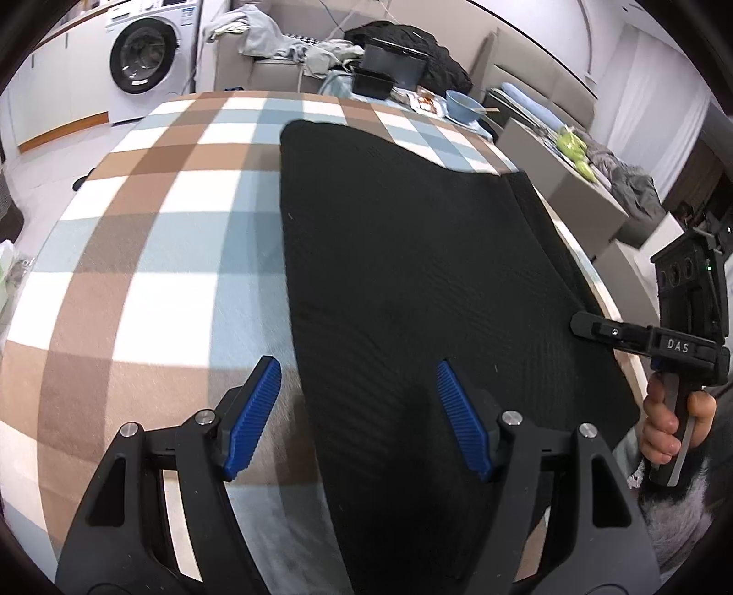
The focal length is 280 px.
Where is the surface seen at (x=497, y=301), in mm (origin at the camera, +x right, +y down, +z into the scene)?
(118, 11, 218)

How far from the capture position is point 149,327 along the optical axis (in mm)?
146

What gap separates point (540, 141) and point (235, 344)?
1.038m

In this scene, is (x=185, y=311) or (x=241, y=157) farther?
(x=241, y=157)

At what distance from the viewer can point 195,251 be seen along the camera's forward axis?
18.9cm

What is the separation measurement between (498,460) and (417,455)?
79mm

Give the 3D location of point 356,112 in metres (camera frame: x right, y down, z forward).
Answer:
(-0.003, -0.325, 0.449)

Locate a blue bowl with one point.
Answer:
(463, 105)

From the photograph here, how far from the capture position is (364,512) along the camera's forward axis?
105 millimetres

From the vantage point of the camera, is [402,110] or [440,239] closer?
[440,239]

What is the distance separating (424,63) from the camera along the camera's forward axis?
0.930 m

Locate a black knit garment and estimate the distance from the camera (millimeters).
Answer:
(412, 252), 219 millimeters

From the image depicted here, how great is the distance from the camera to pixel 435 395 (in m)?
0.153

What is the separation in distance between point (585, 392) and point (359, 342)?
21.3cm

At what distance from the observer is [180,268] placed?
178 mm

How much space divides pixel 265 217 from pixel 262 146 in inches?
5.36

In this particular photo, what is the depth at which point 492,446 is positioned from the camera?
2.55 inches

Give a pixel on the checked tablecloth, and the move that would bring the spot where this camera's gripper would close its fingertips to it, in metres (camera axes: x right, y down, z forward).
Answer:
(161, 229), offset (-0.165, -0.085, 0.062)

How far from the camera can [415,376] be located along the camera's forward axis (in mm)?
158

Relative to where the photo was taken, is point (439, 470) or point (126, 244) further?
point (126, 244)

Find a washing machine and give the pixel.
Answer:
(142, 60)
